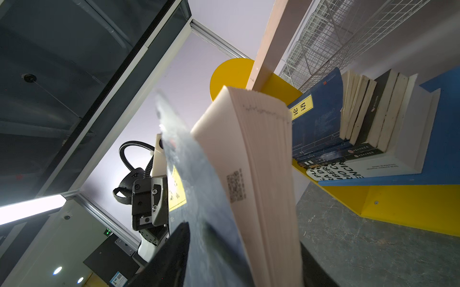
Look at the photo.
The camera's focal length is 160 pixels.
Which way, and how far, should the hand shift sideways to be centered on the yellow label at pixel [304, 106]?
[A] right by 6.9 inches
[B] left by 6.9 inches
A
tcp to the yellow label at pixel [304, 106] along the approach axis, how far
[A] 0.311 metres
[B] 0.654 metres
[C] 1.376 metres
A
